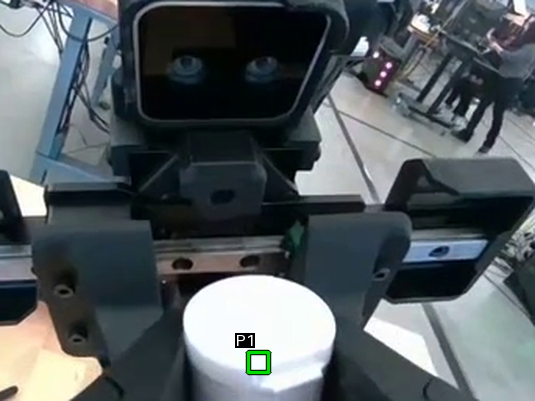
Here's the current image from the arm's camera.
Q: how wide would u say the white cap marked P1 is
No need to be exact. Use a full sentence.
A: The breadth of the white cap marked P1 is about 0.03 m.
